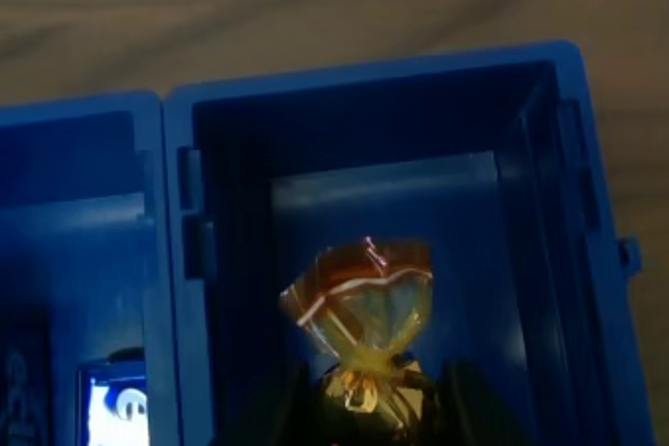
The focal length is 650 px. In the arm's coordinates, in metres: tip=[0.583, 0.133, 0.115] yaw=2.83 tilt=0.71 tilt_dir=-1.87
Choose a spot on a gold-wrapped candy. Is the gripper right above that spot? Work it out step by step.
Gold-wrapped candy: pixel (360, 318)
Where the gripper would land: (389, 362)
Gap right in the image ≈ -0.004 m
Gap up in the image ≈ 0.007 m
Image right, in the arm's axes = (cos(yaw), sin(yaw)) = (cos(2.83), sin(2.83)) = (-0.952, 0.307)
Image up, in the arm's axes = (-sin(yaw), cos(yaw)) = (-0.307, -0.952)
Move = gap right * image right + gap up * image up = -0.004 * (-0.952, 0.307) + 0.007 * (-0.307, -0.952) = (0.002, -0.008) m
Goal = tip + move = (0.583, 0.133) + (0.002, -0.008) = (0.585, 0.125) m
Distance to move = sqrt(0.002^2 + (-0.008)^2) = 0.008 m
Lined up (within 0.02 m)? 0.008 < 0.02, so yes
